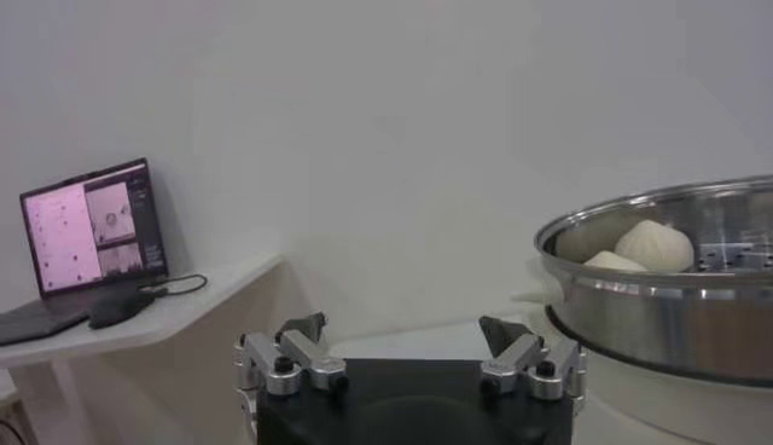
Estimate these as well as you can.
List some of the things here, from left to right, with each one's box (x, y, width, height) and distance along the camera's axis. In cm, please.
1. black laptop: [0, 158, 168, 187]; 86.4 cm
2. black computer mouse: [88, 288, 79, 41]; 57.4 cm
3. metal steamer pot: [535, 177, 238, 210]; 24.2 cm
4. white steamed bun: [585, 250, 62, 21]; 36.8 cm
5. white steamed bun: [615, 220, 79, 52]; 41.6 cm

